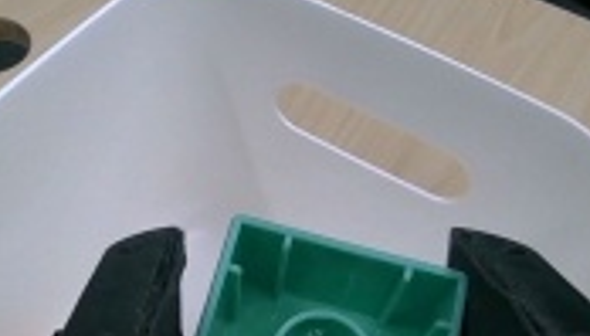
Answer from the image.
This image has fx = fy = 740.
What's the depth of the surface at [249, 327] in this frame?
4.0 inches

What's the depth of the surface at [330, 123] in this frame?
17.1 inches

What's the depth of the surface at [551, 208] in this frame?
10.3 inches

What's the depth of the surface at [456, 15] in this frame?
20.2 inches

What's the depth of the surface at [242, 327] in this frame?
4.0 inches

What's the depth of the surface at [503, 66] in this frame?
19.1 inches

